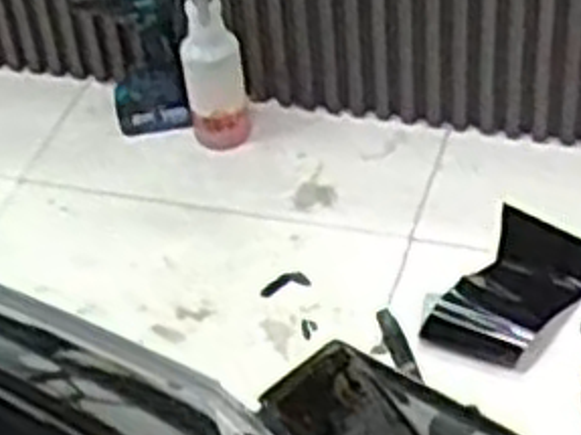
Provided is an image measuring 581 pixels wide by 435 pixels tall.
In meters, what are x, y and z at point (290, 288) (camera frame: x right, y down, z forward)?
(0.000, 0.092, 1.634)

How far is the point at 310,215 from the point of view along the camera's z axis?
175.6 cm

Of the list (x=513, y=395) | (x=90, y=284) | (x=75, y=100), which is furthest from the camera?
(x=75, y=100)

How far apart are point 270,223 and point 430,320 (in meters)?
0.29

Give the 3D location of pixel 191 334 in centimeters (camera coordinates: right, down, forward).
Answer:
(-12.7, 15.0, 161.0)

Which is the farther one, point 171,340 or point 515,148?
point 515,148

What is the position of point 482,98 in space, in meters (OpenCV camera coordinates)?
(0.278, -0.172, 1.808)

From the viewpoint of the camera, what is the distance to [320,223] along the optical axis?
5.718 feet

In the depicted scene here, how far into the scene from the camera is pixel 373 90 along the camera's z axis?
1810 mm

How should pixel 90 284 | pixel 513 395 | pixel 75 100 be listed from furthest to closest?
pixel 75 100
pixel 90 284
pixel 513 395

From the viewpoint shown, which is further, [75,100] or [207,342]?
[75,100]

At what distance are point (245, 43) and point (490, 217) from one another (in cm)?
41.9

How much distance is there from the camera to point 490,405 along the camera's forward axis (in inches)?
59.48

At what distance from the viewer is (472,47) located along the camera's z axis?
5.803 feet

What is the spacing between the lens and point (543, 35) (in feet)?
5.71

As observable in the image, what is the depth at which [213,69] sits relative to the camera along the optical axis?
5.701ft

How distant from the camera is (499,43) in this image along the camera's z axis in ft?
5.78

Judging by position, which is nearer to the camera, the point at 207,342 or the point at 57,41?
the point at 207,342

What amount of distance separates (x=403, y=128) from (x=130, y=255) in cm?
44.4

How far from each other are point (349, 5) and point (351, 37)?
0.184 ft

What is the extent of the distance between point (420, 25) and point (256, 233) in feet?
1.21

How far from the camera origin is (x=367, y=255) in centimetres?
169.9

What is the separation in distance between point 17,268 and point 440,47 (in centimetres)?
66.6
